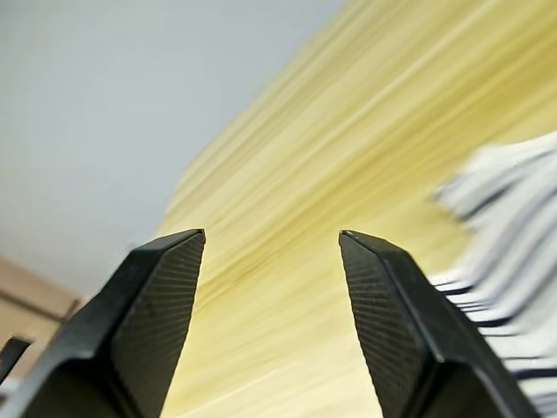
the spot at pixel x=258, y=187 camera range: 38.8 cm
further back: the spot at pixel x=270, y=246 or the spot at pixel x=338, y=61: The spot at pixel x=338, y=61
camera-nearest of the spot at pixel x=515, y=223 and the spot at pixel x=230, y=225: The spot at pixel x=515, y=223
the spot at pixel x=306, y=143-the spot at pixel x=246, y=290 closer to camera: The spot at pixel x=246, y=290
the spot at pixel x=306, y=143–the spot at pixel x=515, y=223 distance: 26.2 cm
spatial distance the spot at pixel x=230, y=225 to the spot at pixel x=258, y=187: 6.8 cm
